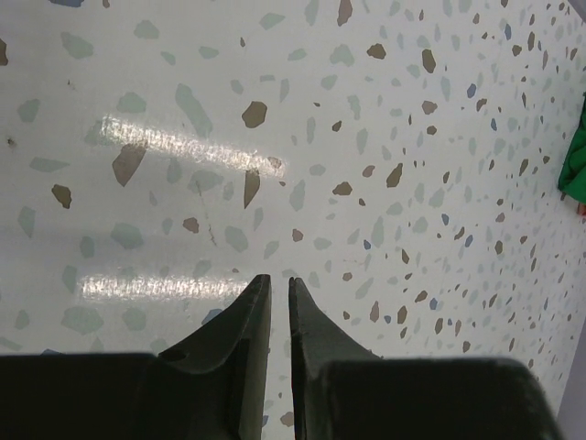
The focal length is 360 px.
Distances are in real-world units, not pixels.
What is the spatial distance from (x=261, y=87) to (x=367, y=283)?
0.185 metres

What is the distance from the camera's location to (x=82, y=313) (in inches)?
7.53

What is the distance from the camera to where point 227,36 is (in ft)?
0.676

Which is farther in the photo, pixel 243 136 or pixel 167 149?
pixel 243 136

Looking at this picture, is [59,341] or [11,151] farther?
[59,341]

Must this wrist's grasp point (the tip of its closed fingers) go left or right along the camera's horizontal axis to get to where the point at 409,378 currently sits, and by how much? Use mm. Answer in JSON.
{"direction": "right", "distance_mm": 18}

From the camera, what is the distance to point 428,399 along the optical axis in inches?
1.22

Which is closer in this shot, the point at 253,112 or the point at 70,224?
the point at 70,224

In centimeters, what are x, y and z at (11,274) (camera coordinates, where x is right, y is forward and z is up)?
(-13.9, 17.1, -2.5)

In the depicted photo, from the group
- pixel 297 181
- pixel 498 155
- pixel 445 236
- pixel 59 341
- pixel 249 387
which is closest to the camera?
pixel 249 387

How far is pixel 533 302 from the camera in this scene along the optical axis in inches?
20.70

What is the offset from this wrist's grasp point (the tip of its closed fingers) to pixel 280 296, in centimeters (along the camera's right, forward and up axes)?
(-0.5, 11.4, -3.0)

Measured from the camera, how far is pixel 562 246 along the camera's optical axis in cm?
54.8

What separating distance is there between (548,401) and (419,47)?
2.284 feet

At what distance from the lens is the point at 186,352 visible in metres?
0.073

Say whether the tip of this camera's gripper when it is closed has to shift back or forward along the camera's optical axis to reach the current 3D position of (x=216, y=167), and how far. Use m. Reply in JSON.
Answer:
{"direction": "forward", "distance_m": 0.069}

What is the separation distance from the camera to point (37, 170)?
0.552ft

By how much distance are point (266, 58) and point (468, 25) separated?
0.711 feet

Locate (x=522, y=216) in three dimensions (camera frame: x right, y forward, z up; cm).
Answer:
(28.6, 45.3, 0.8)

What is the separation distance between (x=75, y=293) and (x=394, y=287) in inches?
10.09

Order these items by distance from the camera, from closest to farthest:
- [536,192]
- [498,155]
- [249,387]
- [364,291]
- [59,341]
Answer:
[249,387] < [59,341] < [364,291] < [498,155] < [536,192]

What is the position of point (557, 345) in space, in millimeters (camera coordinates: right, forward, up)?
(455, 621, -215)

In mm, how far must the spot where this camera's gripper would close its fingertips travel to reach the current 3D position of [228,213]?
93

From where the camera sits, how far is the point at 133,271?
20.2cm

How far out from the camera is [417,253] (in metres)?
0.346

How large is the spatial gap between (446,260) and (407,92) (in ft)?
0.594

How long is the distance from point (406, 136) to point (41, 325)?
28.7 centimetres
